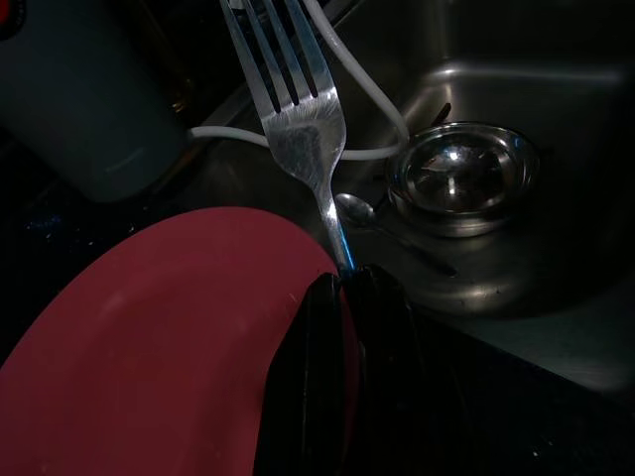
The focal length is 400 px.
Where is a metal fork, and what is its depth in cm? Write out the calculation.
Location: (305, 129)
Opposite edges: (268, 142), (343, 116)
Apparent size = √((343 - 268)² + (142 - 116)²) = 79 px
Physical size ≈ 2.4 cm
Depth = focal length × physical size / apparent size = 400 × 2.4 / 79 = 12.2 cm
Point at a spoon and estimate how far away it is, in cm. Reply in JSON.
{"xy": [358, 212], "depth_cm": 52.3}
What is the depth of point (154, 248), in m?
0.251
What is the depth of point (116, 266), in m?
0.250
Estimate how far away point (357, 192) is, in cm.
53.7
